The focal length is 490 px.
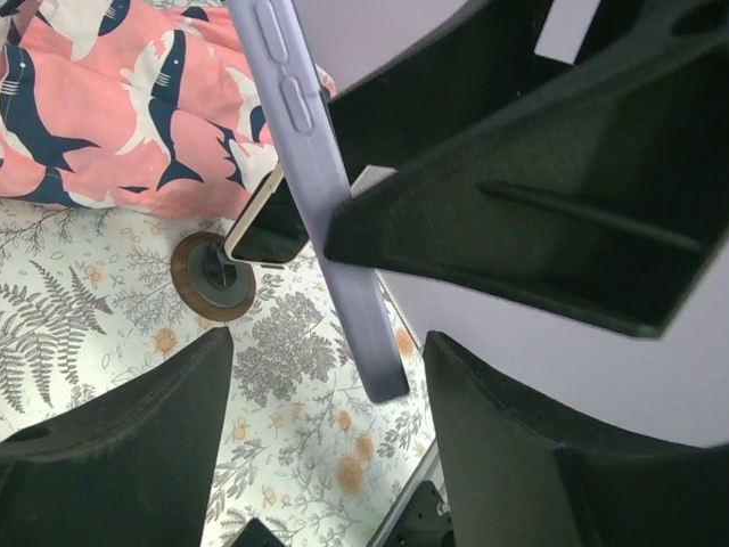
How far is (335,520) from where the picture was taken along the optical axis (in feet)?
1.565

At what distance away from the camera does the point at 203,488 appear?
11.6 centimetres

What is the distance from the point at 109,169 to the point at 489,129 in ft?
1.227

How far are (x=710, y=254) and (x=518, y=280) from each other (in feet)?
0.127

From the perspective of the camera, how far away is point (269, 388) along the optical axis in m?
0.481

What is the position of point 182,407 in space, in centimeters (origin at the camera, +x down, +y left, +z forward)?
(2.8, 3.8, 10.0)

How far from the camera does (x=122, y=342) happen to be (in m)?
0.386

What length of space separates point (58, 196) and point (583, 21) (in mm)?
565

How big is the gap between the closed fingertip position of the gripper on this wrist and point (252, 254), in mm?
295

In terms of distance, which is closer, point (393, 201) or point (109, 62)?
point (393, 201)

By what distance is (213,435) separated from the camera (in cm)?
12.7

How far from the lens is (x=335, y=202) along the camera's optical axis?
0.109 metres

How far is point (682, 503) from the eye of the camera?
0.154 ft

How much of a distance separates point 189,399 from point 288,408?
401 millimetres

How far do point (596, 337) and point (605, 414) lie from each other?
0.119 metres

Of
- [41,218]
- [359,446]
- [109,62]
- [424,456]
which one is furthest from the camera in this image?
[424,456]

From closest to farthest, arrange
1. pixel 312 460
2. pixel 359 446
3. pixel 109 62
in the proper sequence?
pixel 109 62, pixel 312 460, pixel 359 446

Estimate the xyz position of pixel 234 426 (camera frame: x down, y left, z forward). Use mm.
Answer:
(138, 118, 433)

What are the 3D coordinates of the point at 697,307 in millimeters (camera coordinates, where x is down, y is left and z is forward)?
(40, -399, 605)

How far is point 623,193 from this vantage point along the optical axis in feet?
0.374

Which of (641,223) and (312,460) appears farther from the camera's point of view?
(312,460)

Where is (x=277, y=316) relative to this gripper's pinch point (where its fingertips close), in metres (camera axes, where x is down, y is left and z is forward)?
(0.026, 0.084, 0.377)

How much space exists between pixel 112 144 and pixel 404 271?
37.5 cm

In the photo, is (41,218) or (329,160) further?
(41,218)

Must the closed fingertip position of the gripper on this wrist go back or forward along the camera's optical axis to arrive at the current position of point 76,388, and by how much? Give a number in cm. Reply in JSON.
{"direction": "forward", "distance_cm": 19.8}

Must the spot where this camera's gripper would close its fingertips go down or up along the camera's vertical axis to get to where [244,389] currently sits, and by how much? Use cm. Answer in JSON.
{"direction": "down", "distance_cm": 8.9}

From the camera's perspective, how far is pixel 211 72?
0.474 metres
